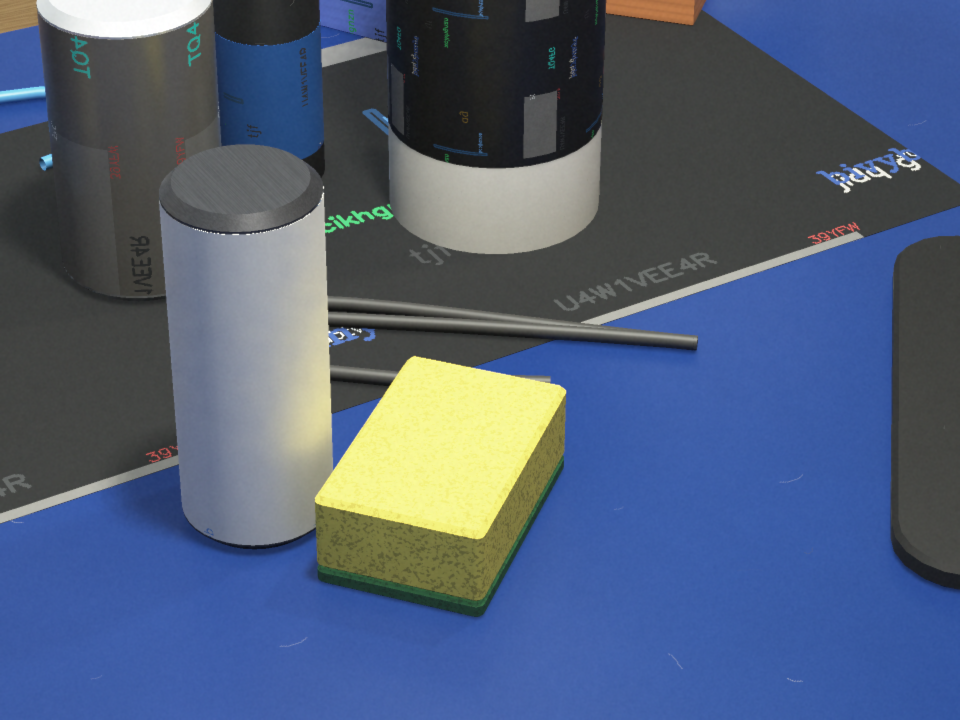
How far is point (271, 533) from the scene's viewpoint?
0.881 meters

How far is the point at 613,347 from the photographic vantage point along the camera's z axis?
0.993 m

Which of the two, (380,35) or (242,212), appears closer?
(242,212)

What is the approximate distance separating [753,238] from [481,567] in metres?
0.268

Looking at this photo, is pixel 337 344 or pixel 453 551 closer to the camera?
pixel 453 551

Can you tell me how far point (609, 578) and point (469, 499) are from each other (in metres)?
0.060

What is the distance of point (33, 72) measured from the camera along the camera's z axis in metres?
1.178

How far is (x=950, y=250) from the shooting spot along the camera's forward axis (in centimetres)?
103.4

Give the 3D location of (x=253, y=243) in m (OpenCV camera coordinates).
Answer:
(-0.072, -0.037, 0.816)

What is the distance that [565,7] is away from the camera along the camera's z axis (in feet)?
3.269

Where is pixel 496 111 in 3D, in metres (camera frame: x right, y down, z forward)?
(0.006, -0.097, 1.012)

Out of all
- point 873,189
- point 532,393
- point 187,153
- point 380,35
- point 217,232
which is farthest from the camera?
point 380,35

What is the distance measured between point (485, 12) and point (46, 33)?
16.6 centimetres

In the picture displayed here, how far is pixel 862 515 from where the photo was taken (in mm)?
906

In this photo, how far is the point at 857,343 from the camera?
99.6 cm

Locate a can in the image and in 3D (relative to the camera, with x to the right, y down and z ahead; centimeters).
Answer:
(248, 342), at (-7.5, -0.6, 83.6)

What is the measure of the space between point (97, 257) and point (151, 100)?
75mm

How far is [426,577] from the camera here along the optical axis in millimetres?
856
